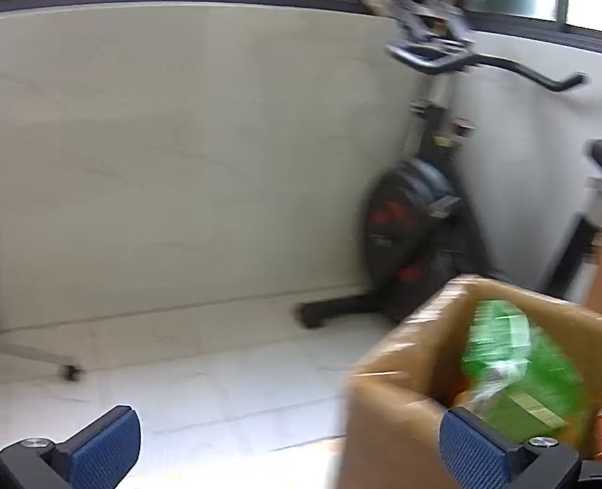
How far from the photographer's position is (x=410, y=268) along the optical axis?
1.482 meters

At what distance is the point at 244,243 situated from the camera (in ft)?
5.527

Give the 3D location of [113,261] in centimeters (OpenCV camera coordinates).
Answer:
(-57.1, 4.7, 153.7)

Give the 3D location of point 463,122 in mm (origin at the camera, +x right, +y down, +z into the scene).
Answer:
(403, -308, 1246)

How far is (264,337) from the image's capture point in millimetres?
1566

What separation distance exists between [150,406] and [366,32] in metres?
1.269

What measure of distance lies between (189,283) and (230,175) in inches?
14.66

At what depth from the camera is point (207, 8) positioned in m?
1.363

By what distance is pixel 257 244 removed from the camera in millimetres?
1705

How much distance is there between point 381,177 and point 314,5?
23.39 inches

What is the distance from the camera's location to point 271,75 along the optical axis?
1.510 metres

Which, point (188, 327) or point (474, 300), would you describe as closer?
point (474, 300)

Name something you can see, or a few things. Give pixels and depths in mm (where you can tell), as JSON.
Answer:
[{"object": "green snack bag", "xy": [517, 377]}, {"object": "exercise bike", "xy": [432, 236], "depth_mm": 1356}, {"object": "brown paper-lined box", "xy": [390, 447], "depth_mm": 291}]

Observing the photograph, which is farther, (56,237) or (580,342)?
(56,237)

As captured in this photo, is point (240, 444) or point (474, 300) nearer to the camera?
point (474, 300)

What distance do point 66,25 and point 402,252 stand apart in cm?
113.4

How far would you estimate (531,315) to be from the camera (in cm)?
40.2

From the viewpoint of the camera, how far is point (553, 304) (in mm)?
398
